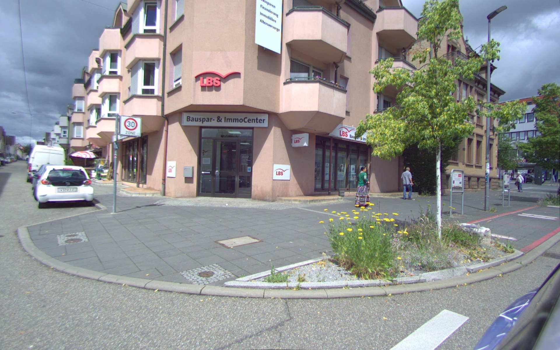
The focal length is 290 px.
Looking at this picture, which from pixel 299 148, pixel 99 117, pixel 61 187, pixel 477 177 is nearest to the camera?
pixel 61 187

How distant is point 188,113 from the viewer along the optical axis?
40.0 feet

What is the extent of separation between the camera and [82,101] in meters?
32.1

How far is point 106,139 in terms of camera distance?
20794mm

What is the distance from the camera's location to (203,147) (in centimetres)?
1455

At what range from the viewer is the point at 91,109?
24.2m

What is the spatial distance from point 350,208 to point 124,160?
16557 mm

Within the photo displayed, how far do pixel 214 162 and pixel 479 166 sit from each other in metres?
22.6

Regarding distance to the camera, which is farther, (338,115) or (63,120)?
(63,120)

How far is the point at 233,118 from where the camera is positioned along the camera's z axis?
1203cm

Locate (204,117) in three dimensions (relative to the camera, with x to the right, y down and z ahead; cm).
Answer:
(-302, -218, 1209)

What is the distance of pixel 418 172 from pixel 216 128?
13.2 meters

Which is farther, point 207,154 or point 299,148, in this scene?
point 207,154

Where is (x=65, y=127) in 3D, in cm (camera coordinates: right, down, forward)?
(-3242, -648, 4457)

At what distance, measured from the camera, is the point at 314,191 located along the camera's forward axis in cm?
1374

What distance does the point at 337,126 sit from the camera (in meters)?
13.9

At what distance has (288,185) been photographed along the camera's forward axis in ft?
41.4

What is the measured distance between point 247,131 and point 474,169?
2047 centimetres

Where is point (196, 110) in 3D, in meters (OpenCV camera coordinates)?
(-3.39, -2.50, 12.29)

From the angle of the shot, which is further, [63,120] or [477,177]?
[63,120]

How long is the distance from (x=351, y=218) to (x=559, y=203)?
14346mm

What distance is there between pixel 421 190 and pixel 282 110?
12.8 m

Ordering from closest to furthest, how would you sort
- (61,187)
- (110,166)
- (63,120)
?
1. (61,187)
2. (110,166)
3. (63,120)
